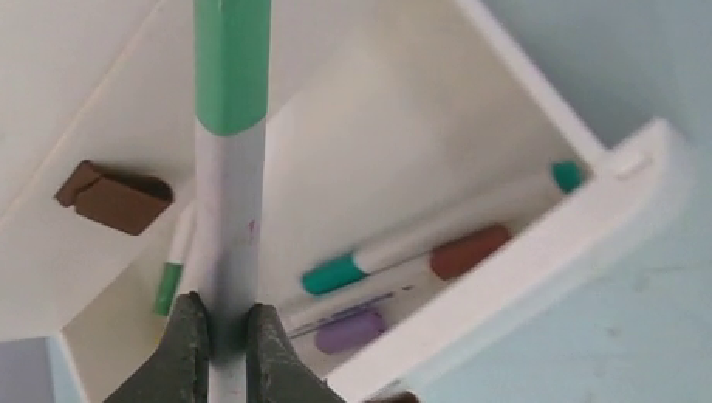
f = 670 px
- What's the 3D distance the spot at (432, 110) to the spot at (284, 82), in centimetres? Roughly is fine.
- About 8 centimetres, straight-line.
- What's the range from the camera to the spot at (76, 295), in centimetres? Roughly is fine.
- 28 centimetres or so.
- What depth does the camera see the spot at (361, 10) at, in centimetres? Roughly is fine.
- Estimated at 22 centimetres.
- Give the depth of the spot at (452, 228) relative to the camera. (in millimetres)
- Somewhere near 272 millimetres.
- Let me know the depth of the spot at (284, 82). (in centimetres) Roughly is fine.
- Close to 23 centimetres.
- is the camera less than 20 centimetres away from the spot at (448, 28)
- Nope
